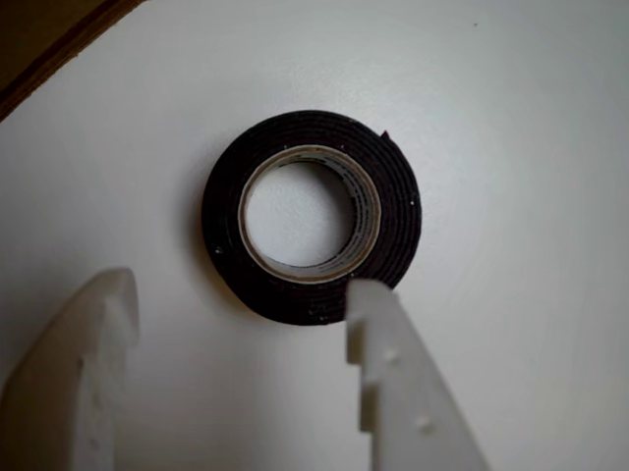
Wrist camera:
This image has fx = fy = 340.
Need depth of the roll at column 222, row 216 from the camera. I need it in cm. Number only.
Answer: 15.2
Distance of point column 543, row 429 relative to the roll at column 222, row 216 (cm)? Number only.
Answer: 21.7
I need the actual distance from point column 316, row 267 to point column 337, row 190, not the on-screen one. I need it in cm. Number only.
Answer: 4.3
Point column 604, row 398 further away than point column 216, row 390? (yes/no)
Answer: Yes
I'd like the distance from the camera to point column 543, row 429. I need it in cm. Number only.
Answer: 19.7
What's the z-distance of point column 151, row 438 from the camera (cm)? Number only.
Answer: 17.2
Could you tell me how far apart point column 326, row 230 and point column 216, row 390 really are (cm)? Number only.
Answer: 10.0
